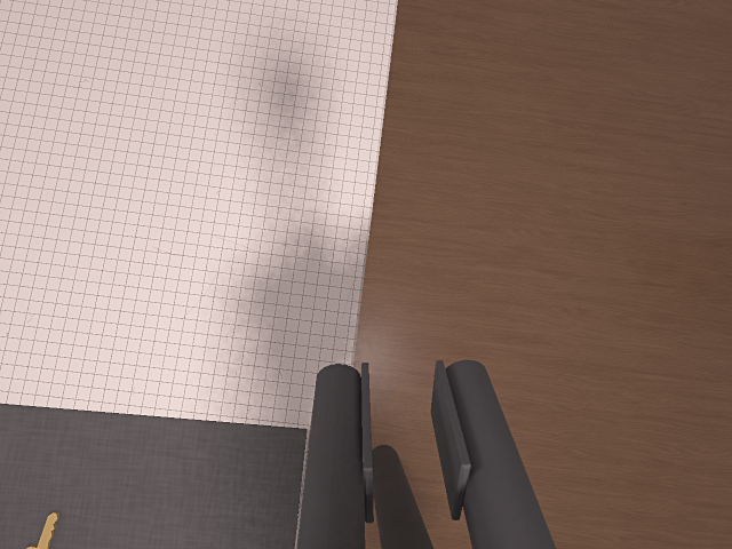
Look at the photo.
what's the side-to-side gap from the fingers to the point at (138,402)
Use cm. Spell it out.
=> Left by eighteen centimetres.
Which way is the point at (101,45) from the fingertips, left or right, and how far? Use cm. Spell it out.
=> Left by twenty-two centimetres.
how far from the point at (229,98) are the gripper tips right now
Use cm. Spell it out.
=> Thirty centimetres.
In the wrist image, what vertical offset does the point at (138,402) have from the end effector's pointing axis? Use cm. Spell it out.
=> Down by fifteen centimetres.
